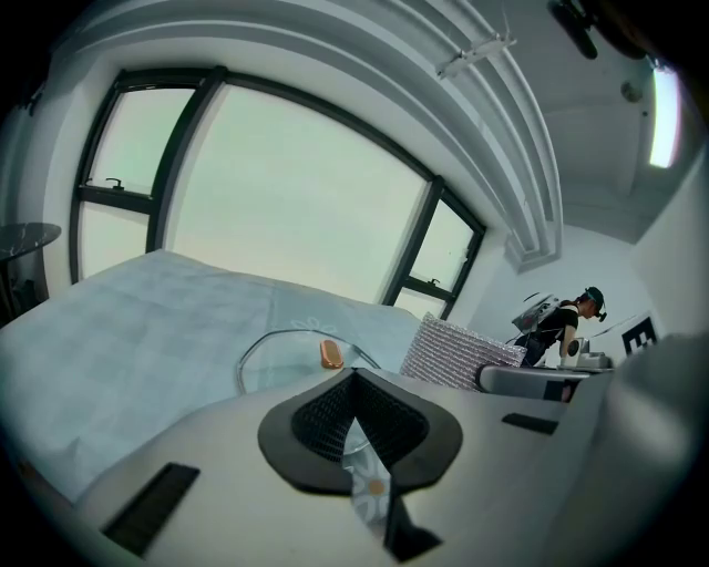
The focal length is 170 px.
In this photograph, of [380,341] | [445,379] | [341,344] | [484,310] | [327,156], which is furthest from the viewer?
[484,310]

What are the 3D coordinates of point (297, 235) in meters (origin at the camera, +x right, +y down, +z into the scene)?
(-0.348, -0.317, 0.979)

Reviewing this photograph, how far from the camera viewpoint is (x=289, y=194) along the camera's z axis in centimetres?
87.8

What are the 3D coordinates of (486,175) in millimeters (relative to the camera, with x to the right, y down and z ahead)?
(1035, -864, 948)

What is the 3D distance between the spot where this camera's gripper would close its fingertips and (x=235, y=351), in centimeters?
29.6

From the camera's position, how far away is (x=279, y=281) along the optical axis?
71.3 cm

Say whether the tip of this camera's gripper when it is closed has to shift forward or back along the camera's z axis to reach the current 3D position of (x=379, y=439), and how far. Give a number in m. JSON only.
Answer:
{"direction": "back", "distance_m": 0.033}

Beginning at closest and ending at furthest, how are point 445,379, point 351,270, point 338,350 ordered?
1. point 445,379
2. point 338,350
3. point 351,270

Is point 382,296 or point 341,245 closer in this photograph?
point 341,245

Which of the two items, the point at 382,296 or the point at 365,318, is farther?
the point at 382,296

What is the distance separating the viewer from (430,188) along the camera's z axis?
1.138 meters

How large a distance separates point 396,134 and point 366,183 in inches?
15.09

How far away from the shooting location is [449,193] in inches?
46.68

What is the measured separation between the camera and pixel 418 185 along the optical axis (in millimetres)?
1145

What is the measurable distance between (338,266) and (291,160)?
0.739 meters

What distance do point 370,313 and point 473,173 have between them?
121.2cm

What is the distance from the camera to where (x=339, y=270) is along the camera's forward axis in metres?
1.161

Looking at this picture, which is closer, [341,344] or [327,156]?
[341,344]

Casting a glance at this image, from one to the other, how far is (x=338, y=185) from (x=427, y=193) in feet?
2.331

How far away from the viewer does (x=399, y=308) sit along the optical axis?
1037 mm

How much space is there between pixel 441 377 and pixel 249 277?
71.3 cm

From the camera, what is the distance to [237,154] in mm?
683

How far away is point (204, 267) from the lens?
0.524 metres

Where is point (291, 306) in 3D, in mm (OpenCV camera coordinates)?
(-210, 68, 546)

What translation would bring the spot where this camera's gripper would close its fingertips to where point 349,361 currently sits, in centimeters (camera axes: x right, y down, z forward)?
(-1.8, 13.2, 27.9)

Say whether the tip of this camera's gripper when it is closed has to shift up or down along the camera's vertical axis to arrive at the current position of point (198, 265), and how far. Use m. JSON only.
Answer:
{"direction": "up", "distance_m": 0.138}

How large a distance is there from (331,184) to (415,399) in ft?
3.698
